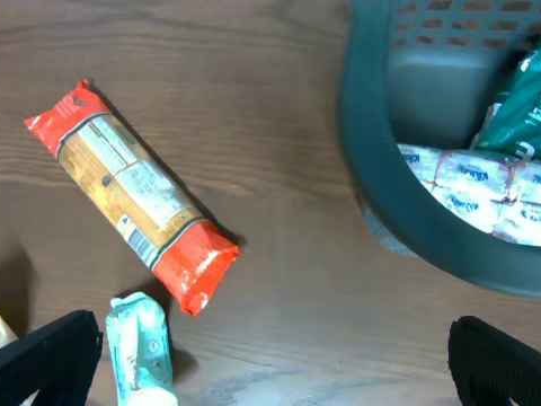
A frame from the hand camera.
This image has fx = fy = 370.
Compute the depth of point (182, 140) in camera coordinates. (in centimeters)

44.6 cm from the camera.

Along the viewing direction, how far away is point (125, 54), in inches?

I'd say 19.0 in.

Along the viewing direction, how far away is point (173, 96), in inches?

Its depth is about 18.2 in.

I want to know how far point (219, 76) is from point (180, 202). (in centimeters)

Somewhere around 17.6 cm.

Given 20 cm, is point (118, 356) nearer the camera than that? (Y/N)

N.

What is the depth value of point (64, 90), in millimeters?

476 mm.

